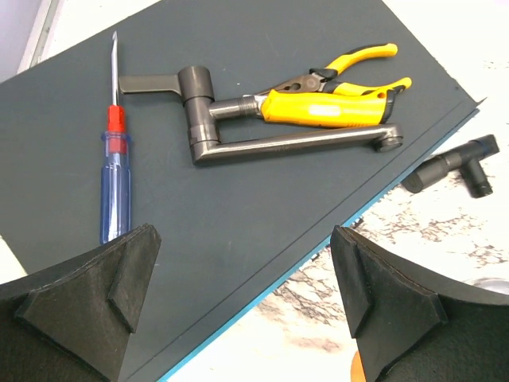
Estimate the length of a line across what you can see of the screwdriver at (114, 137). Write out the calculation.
True span ≈ 2.0 cm
Endpoints: (102, 137), (127, 137)
Span in pixels = 127 − 102 = 25 px
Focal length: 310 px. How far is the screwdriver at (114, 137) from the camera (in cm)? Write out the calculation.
Distance = focal length × true span ÷ span in pixels = 310 × 2.0 ÷ 25 = 24.8 cm
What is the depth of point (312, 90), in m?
0.30
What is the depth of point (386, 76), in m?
0.32
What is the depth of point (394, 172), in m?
0.30
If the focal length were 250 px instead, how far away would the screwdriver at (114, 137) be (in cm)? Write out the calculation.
Distance = focal length × true span ÷ span in pixels = 250 × 2.0 ÷ 25 = 20.0 cm
